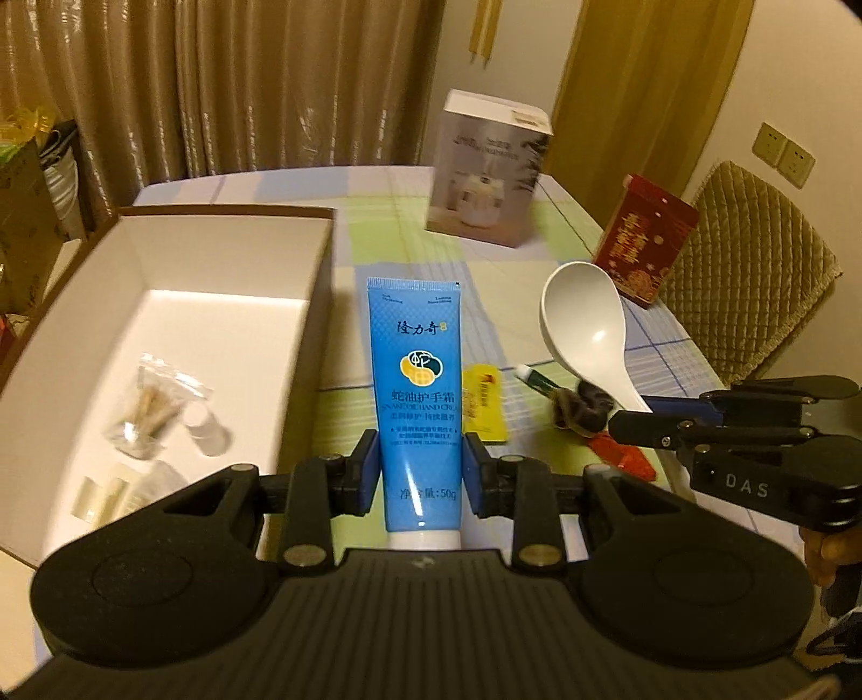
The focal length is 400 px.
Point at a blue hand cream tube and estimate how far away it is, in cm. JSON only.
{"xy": [417, 388], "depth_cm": 14.8}
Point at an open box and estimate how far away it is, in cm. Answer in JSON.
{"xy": [161, 258], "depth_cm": 36.7}
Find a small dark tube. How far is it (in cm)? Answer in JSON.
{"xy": [539, 379], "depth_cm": 39.2}
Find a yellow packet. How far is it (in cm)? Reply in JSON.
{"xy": [485, 401], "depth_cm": 36.8}
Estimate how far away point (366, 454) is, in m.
0.119
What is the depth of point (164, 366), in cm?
33.1
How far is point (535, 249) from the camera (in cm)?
57.0
